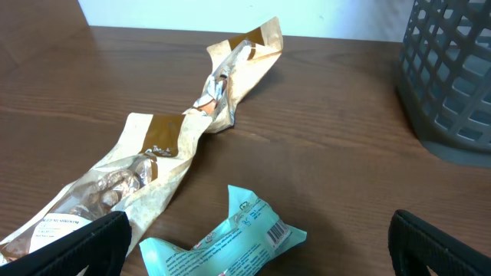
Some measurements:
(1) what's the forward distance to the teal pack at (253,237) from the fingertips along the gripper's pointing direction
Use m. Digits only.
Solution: 0.067
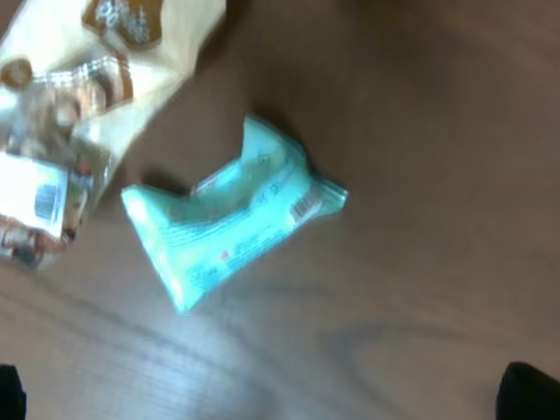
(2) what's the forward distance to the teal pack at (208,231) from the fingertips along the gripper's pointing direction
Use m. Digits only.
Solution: 0.166
